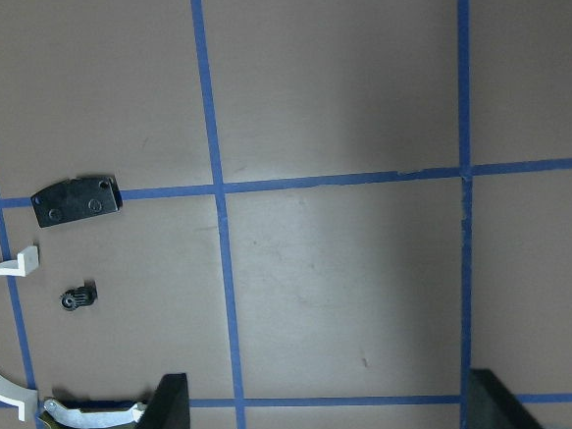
What is the direct line distance between the spot at (97,31) and the spot at (416,205)?
A. 183 mm
B. 350 mm
-> B.
Estimate the camera's range to the spot at (379,90).
A. 225 mm
B. 425 mm
C. 119 mm
-> B.
Distance, the spot at (52,397) to the spot at (546,2)?
A. 648 mm
B. 362 mm
-> A.
Guess how far the spot at (97,31) is from the lens.
A. 4636 mm
B. 963 mm
C. 439 mm
D. 2113 mm
-> C.
So how far away from us is the spot at (546,2) in this picture?
A. 644 mm
B. 396 mm
-> B.
The spot at (469,211) and the spot at (52,397): which is further from the camera?
A. the spot at (52,397)
B. the spot at (469,211)
-> A.
